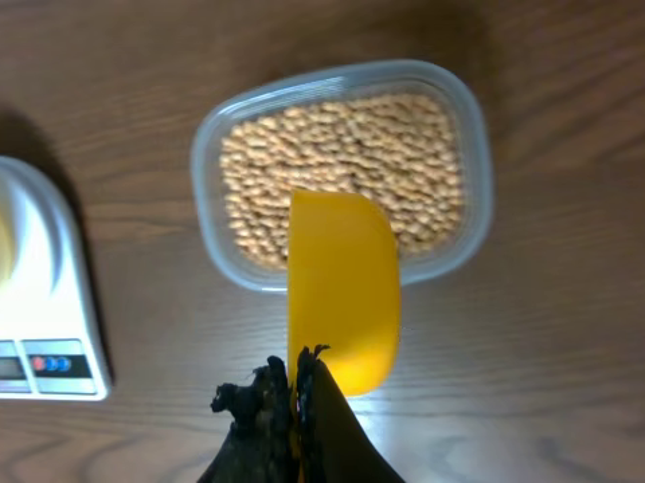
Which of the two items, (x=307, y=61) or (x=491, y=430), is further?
(x=491, y=430)

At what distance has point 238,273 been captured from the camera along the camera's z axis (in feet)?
0.845

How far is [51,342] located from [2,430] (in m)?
0.150

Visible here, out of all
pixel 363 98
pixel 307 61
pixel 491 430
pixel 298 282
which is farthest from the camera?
pixel 491 430

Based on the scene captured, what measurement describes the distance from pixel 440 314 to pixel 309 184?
13.5 cm

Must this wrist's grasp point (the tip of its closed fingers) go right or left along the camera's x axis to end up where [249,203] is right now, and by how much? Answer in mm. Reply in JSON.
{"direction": "left", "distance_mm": 36}

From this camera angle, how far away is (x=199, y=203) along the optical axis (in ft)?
0.839

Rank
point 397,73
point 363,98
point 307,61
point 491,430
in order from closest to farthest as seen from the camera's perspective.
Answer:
1. point 397,73
2. point 363,98
3. point 307,61
4. point 491,430

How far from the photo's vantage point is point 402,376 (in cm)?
32.8

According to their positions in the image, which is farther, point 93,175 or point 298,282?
point 93,175

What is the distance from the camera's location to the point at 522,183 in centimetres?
29.2

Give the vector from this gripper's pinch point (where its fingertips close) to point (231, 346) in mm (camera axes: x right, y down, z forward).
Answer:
(-64, 51, 255)

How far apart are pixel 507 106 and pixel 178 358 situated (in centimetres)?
31.1

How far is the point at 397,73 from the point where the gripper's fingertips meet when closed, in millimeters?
188

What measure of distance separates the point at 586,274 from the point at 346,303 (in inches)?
9.56

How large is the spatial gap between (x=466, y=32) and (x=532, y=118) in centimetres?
6.8

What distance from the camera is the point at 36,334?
35.5cm

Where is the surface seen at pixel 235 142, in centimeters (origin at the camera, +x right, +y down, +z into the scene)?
(-5.3, -6.0, 26.1)

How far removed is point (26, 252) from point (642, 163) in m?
0.432

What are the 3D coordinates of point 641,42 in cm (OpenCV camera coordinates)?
(18.3, -11.5, 26.9)

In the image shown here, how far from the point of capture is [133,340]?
0.364 metres

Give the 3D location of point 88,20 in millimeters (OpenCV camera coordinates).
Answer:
(-184, -174, 323)

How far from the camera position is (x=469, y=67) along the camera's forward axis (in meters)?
0.286

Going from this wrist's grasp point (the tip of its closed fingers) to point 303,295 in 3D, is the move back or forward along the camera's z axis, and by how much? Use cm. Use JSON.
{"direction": "forward", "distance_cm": 1.8}

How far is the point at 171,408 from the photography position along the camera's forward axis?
14.55 inches

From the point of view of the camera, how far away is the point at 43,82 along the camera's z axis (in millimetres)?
338

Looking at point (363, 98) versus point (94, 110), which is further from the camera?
point (94, 110)
